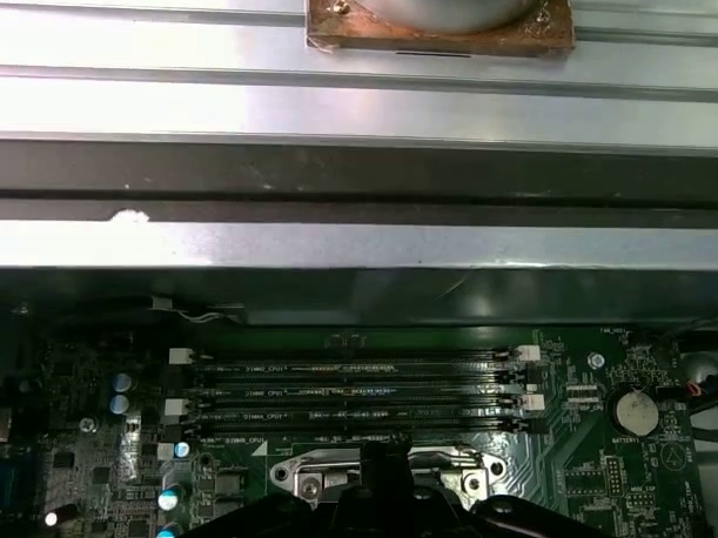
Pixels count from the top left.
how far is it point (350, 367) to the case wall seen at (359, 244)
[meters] Best guess: 0.150 meters.
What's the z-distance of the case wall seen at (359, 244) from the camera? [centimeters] 6.8 centimeters or so.
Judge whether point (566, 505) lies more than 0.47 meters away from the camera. No.
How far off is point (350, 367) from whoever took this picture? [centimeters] The depth is 21.0 centimeters.
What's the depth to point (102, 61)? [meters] Somewhere near 0.256 meters.
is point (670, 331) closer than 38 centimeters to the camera Yes.
